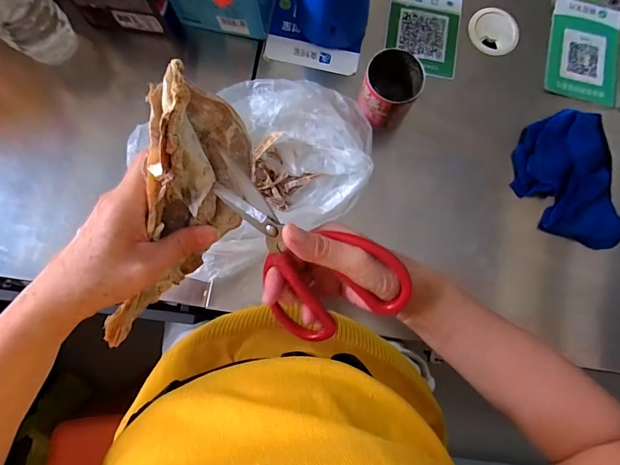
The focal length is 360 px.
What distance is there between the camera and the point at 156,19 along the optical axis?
438 millimetres

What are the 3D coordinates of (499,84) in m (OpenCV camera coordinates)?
(0.252, -0.198, 0.463)

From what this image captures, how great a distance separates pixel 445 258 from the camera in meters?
0.429

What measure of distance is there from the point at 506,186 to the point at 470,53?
18.6cm

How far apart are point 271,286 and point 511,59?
1.480ft

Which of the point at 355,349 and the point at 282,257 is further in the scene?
the point at 355,349

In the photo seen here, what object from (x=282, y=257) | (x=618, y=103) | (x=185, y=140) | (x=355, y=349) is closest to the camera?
(x=185, y=140)

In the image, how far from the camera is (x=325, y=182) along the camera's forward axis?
41.9 cm

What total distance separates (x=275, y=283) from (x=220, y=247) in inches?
5.35

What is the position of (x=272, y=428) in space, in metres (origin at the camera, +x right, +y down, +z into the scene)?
(-0.021, 0.112, 0.207)

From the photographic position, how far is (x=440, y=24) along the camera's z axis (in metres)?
0.470

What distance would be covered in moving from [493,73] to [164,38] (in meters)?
0.432

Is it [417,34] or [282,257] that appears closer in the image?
[282,257]

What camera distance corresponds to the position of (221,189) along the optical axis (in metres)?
0.260

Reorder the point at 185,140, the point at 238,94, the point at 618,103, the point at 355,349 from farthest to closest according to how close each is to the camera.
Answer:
the point at 618,103 > the point at 238,94 > the point at 355,349 > the point at 185,140

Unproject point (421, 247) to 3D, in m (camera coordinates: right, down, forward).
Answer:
(0.136, 0.019, 0.433)

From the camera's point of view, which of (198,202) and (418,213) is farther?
(418,213)

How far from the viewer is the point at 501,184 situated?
0.442m

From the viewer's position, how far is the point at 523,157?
1.433 ft

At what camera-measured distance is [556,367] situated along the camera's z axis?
26.5 cm

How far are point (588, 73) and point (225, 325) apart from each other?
56.9cm

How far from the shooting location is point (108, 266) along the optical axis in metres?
0.241

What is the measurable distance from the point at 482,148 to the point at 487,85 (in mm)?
92
